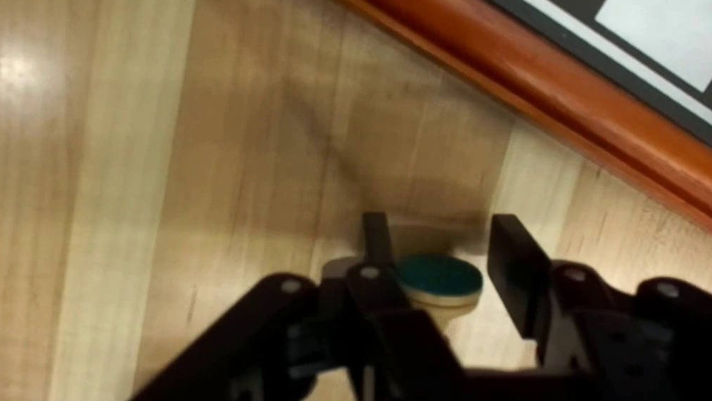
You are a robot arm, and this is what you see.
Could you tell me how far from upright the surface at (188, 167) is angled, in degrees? 90
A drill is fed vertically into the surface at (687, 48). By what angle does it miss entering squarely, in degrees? 5
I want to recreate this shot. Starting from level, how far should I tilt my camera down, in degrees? 77
